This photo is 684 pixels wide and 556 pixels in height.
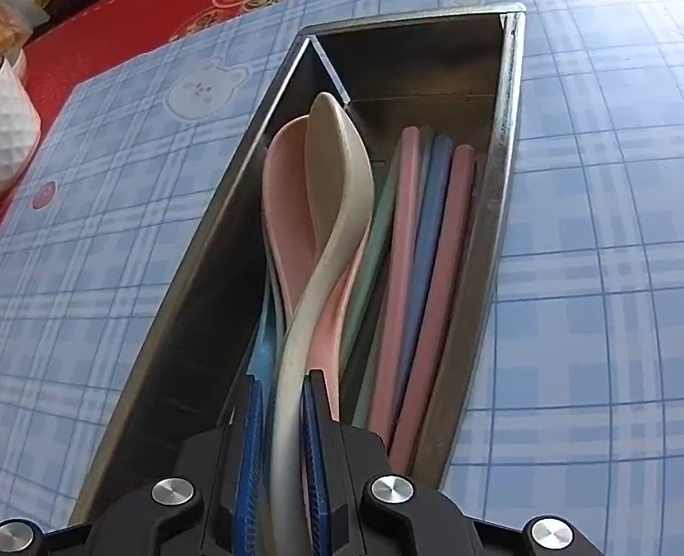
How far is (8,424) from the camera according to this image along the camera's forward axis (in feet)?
0.695

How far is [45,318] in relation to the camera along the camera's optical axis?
240 mm

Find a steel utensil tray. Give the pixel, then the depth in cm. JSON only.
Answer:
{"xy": [188, 302], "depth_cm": 15.2}

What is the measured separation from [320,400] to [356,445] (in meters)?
0.015

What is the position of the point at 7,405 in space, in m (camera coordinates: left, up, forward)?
(0.173, -0.068, 0.220)

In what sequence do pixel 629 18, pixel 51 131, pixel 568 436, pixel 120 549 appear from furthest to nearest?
1. pixel 51 131
2. pixel 629 18
3. pixel 568 436
4. pixel 120 549

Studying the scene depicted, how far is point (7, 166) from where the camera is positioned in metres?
0.328

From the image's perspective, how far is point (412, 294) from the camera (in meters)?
0.161

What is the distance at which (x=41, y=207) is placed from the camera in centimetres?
30.3

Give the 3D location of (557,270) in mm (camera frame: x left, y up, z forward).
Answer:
(-69, 2, 152)

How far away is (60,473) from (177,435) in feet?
0.270

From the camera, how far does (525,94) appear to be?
19.2 centimetres

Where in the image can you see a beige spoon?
(337, 186)

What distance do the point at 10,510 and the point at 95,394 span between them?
0.253 feet

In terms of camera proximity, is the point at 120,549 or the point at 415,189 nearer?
the point at 120,549

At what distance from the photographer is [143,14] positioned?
41.5 centimetres

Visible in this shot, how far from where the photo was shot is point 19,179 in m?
0.342

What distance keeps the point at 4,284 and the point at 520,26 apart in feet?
1.042
